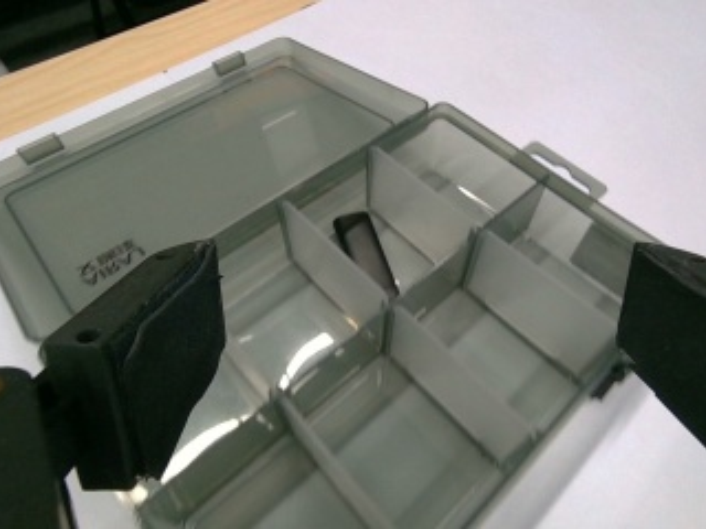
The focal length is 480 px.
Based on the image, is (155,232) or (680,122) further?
(680,122)

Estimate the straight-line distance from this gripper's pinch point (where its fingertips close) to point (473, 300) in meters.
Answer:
0.10

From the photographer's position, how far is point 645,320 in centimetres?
8.7

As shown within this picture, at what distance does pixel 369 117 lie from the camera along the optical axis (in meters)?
0.27

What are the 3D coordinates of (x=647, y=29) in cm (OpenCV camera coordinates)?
(22.1, -17.7, 34.1)

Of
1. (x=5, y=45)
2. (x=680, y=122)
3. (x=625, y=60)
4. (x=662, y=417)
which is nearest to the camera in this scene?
(x=662, y=417)

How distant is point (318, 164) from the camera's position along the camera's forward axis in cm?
25.8

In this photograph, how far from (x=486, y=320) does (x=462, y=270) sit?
2.6 centimetres

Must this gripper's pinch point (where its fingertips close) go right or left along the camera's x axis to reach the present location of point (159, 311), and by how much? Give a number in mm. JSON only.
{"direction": "left", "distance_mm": 49}

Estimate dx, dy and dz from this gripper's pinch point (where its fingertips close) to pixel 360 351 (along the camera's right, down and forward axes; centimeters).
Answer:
(-1.5, 2.6, 6.5)

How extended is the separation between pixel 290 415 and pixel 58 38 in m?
1.75

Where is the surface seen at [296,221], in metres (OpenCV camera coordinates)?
(-0.021, -0.017, 0.189)

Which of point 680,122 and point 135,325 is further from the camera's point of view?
point 680,122

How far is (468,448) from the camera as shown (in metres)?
0.17

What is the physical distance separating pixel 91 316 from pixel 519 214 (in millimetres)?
175

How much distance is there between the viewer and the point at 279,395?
0.15 m

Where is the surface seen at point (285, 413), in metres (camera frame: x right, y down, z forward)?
(-0.021, 0.048, 0.154)

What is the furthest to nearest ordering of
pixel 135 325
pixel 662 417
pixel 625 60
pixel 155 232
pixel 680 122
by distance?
pixel 625 60 → pixel 680 122 → pixel 155 232 → pixel 662 417 → pixel 135 325

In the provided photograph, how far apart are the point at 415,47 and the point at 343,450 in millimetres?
268

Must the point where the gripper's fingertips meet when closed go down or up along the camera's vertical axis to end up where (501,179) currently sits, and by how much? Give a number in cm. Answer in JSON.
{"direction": "up", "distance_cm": 4.6}

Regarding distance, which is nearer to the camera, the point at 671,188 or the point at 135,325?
the point at 135,325

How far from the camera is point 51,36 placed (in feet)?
4.88

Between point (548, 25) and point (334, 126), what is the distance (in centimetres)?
19.7

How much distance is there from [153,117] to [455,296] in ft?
0.65

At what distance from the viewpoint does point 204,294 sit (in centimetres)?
9.0

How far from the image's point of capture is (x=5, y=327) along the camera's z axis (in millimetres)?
211

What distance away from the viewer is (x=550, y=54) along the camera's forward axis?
32.2 cm
